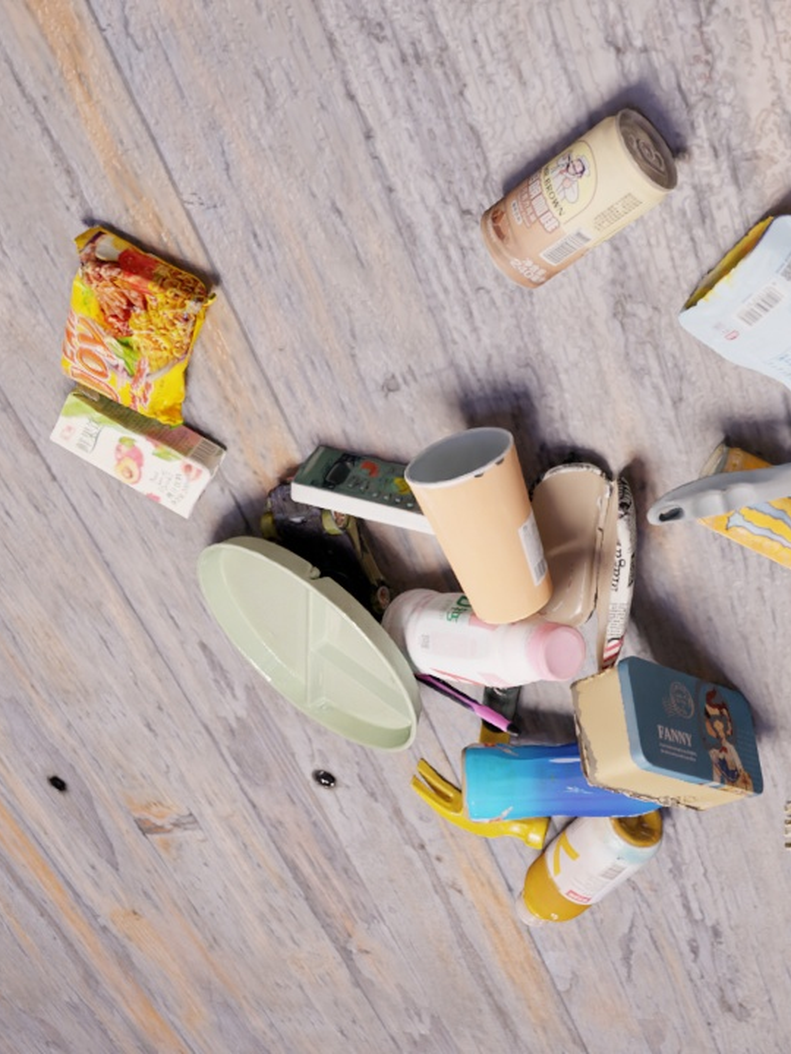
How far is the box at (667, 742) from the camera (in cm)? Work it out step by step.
Opposite edges: (574, 714), (760, 760)
Real size ≈ 14.4 cm
Size in pixels = sqrt((760 - 574)^2 + (760 - 714)^2) = 192 px
Focal length ≈ 1340 px
Depth = focal length * real size / size in pixels = 1340 * 14.4 / 192 = 100.5 cm
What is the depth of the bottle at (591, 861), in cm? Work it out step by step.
Opposite edges: (524, 919), (658, 811)
Real size ≈ 15.4 cm
Size in pixels = sqrt((658 - 524)^2 + (919 - 811)^2) = 172 px
Depth = focal length * real size / size in pixels = 1340 * 15.4 / 172 = 120.0 cm
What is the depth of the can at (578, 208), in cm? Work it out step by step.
Opposite edges: (494, 263), (662, 137)
Real size ≈ 12.7 cm
Size in pixels = sqrt((662 - 494)^2 + (263 - 137)^2) = 210 px
Depth = focal length * real size / size in pixels = 1340 * 12.7 / 210 = 81.0 cm
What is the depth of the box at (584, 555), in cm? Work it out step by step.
Opposite edges: (581, 460), (591, 674)
Real size ≈ 15.5 cm
Size in pixels = sqrt((591 - 581)^2 + (674 - 460)^2) = 214 px
Depth = focal length * real size / size in pixels = 1340 * 15.5 / 214 = 97.1 cm
